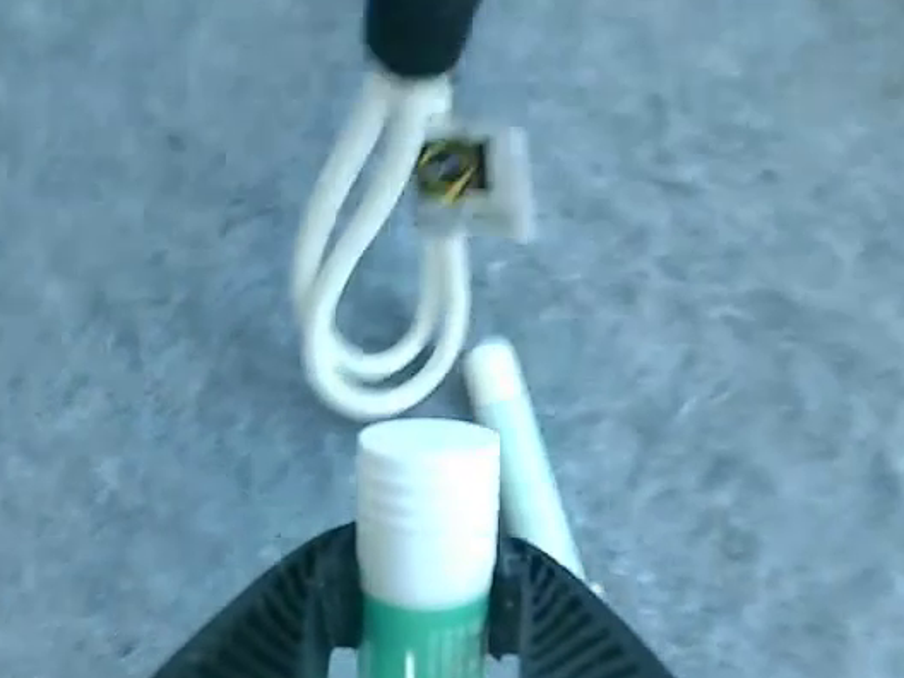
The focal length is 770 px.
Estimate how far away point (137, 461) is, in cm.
18.5
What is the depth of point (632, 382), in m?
0.188
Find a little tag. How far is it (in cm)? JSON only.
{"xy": [464, 172], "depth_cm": 14.6}
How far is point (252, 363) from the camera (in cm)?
18.8
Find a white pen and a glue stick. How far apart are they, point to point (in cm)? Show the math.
White pen: pixel (523, 469), depth ≈ 17.7 cm
Glue stick: pixel (425, 649), depth ≈ 11.3 cm
Difference in the image plane ≈ 2.8 cm
Depth difference = 17.7 - 11.3 = 6.4 cm
Straight-line distance = √(difference in the image plane² + depth difference²) = √(2.8² + 6.4²) = 7.0 cm
